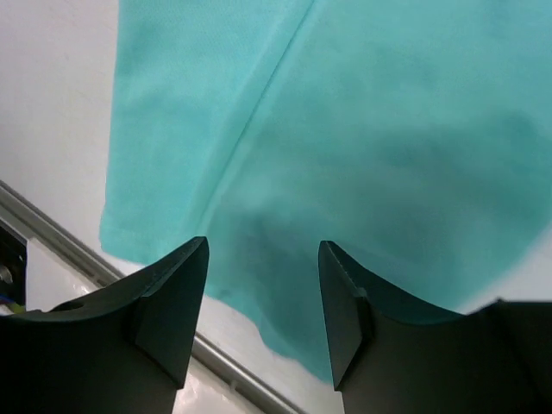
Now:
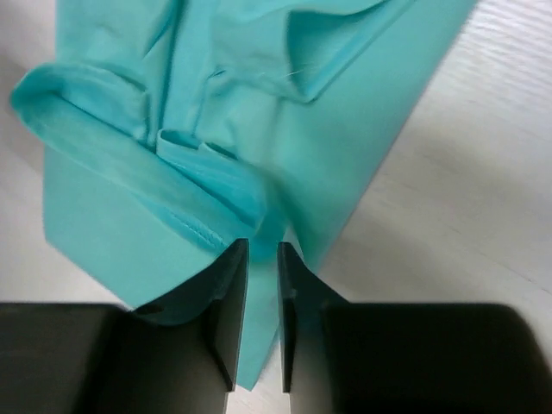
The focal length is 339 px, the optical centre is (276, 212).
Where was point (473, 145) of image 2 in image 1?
out of view
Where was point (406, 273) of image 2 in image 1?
out of view
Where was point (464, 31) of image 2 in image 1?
out of view
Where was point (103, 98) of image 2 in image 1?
out of view
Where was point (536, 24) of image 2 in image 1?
out of view
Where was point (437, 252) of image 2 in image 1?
out of view
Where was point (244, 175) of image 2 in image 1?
out of view
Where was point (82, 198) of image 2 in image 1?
out of view
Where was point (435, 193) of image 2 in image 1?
out of view
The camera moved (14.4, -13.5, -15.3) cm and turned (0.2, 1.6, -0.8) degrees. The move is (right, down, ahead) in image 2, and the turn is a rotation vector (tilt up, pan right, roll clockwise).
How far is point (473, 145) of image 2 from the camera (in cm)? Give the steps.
Match in image 1: out of view, so can't triangulate
Estimated depth ≈ 15.5 cm
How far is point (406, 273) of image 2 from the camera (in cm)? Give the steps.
Match in image 1: out of view, so can't triangulate
Estimated depth ≈ 18.7 cm
